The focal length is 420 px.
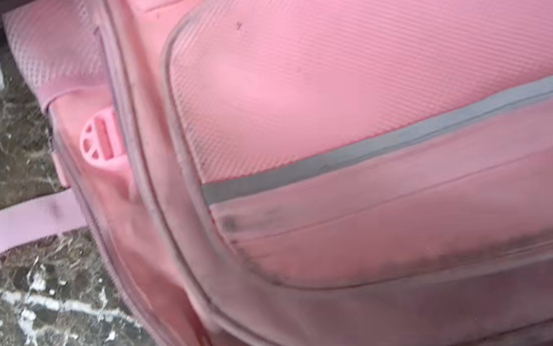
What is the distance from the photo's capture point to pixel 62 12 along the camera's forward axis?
8.65 inches

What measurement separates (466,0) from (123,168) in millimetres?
170

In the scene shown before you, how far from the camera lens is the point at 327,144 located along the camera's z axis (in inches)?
7.48

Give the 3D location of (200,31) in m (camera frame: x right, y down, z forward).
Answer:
(-0.038, -0.063, 0.203)

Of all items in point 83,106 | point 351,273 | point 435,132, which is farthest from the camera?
point 83,106

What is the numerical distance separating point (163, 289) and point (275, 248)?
6.0cm

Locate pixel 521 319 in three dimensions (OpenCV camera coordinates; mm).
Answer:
(88, 52, 181)

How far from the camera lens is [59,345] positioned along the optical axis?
21.6 cm

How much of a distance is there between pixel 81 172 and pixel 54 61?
6.4 cm

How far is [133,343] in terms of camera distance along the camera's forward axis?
21.8 cm

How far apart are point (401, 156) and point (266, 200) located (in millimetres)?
55

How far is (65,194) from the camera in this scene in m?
0.233

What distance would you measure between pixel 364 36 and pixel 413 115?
40mm

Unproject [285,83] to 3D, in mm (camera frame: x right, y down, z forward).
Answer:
(2, -37, 198)

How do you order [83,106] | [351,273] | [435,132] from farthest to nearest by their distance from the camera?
[83,106]
[435,132]
[351,273]

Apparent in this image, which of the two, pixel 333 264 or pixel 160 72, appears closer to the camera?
pixel 333 264

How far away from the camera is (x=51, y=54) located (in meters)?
0.217

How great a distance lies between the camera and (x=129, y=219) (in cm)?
19.8

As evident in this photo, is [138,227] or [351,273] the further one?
[138,227]

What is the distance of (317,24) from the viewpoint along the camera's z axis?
205 millimetres

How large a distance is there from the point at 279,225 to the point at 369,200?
36 millimetres

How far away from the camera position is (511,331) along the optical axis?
7.12 inches
